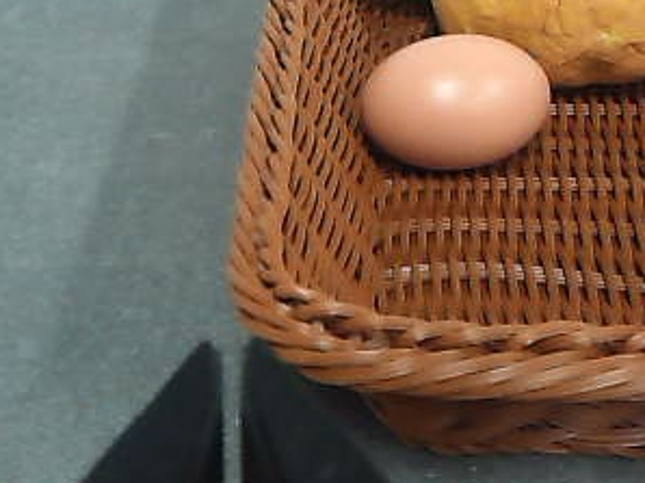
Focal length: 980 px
Camera distance of the wicker basket, in m? Answer in a sentence.
=> The range from the camera to the wicker basket is 0.210 meters.
Camera distance of the pale egg, in m? Answer in a sentence.
=> The range from the camera to the pale egg is 0.301 meters.
For my lab report, what is the width of the pale egg, in m? Tell me briefly.
=> The width of the pale egg is 0.060 meters.
Checking: how far is the wicker basket near (301, 286) from the pale egg near (457, 100), in m? Answer in a sentence.
=> The real-world distance between the wicker basket and the pale egg is approximately 0.114 meters.
